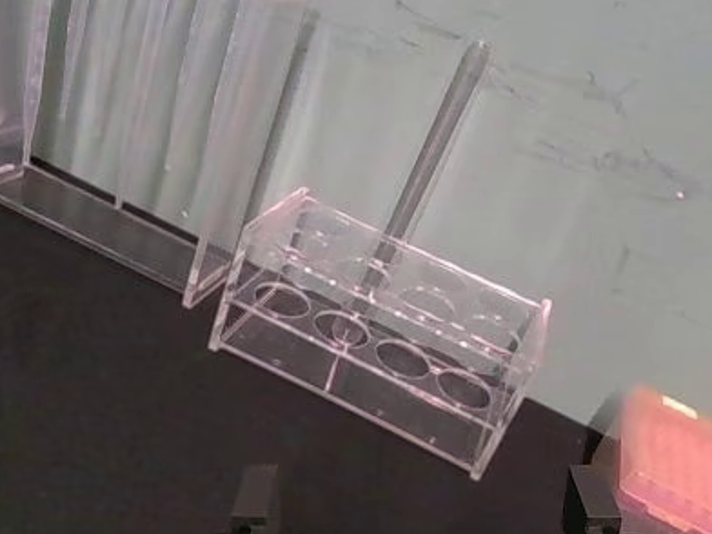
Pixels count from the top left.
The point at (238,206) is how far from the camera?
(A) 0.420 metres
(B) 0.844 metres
A
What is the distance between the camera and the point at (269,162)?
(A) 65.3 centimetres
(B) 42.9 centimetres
B
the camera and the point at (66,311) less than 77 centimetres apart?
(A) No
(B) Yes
B
